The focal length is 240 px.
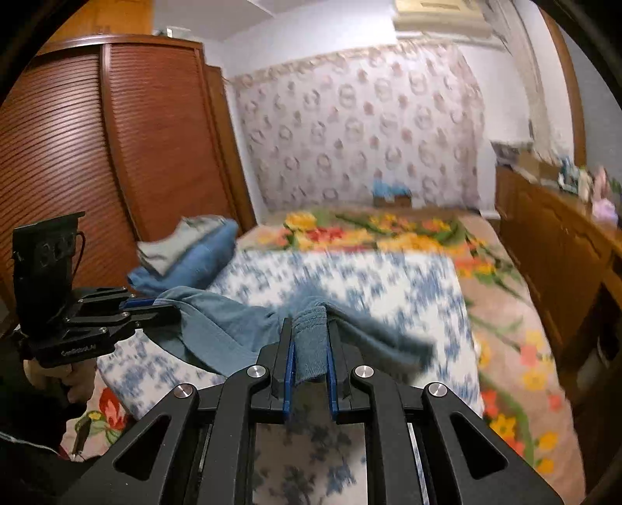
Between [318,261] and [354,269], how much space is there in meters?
0.10

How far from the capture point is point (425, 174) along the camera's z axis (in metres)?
1.90

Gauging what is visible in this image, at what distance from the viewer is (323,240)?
135.1 cm

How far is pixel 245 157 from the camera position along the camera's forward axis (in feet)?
7.78

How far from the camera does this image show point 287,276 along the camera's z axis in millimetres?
569

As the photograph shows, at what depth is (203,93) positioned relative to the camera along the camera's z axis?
1.14 metres

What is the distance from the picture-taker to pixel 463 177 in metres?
1.77

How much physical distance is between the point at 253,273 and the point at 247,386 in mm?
552

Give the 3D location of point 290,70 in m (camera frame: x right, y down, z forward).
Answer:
(-0.191, -1.833, 1.741)

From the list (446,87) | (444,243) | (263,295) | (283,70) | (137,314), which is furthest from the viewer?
(283,70)

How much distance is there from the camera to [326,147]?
2.07 meters

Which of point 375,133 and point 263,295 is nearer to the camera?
point 263,295

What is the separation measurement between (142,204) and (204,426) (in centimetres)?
116.7

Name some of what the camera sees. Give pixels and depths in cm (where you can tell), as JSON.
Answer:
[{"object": "pants", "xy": [218, 326], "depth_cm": 18.6}, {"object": "brown wardrobe", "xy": [78, 155]}]

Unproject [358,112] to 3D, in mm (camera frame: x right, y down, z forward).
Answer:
(420, -1353, 1809)

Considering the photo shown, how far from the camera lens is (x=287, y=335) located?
0.11 meters

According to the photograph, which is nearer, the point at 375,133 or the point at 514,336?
the point at 514,336

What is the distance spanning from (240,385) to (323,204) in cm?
240.9
